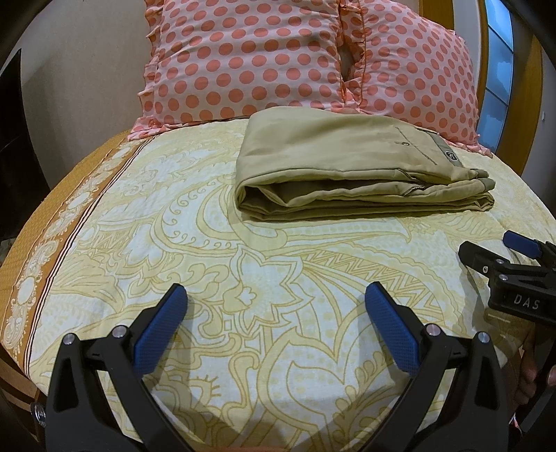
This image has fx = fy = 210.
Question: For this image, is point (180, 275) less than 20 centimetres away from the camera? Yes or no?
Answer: yes

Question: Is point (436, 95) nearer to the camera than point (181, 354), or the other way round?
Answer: point (181, 354)

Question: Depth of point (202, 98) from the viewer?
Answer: roughly 34.6 centimetres

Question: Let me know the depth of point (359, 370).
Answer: roughly 8.2 centimetres

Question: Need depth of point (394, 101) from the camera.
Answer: roughly 35.9 centimetres

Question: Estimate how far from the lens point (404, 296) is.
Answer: roughly 10.9 centimetres

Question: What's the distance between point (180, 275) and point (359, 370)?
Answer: roughly 11.6 centimetres

